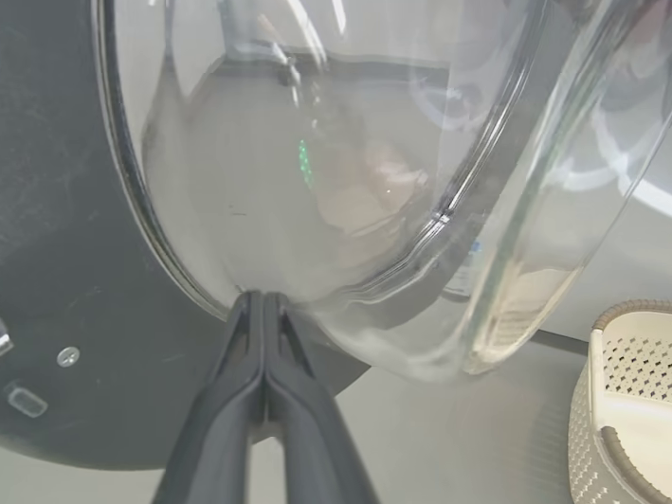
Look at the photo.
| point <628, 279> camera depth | 50.0 centimetres |
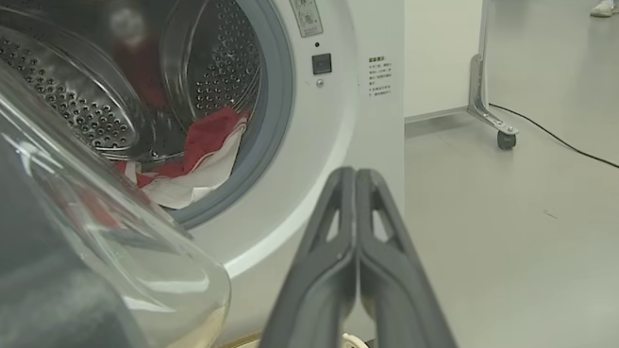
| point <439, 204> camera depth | 102.9 centimetres |
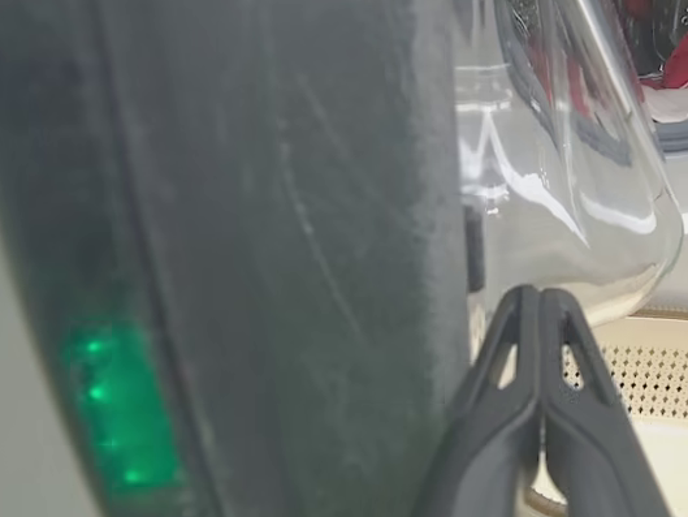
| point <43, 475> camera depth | 58.3 centimetres |
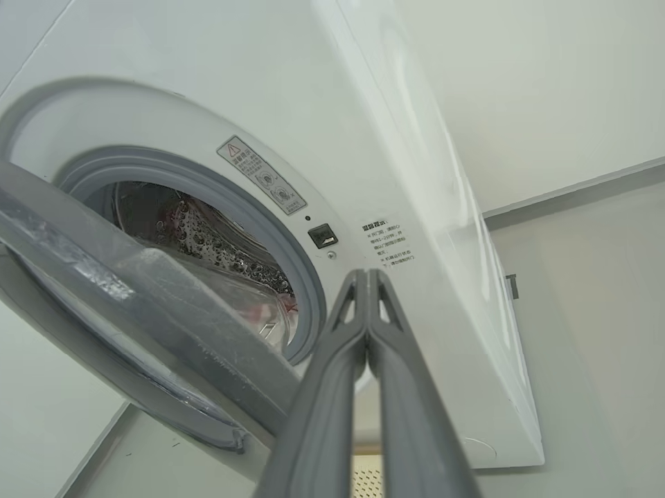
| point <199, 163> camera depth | 28.7 centimetres |
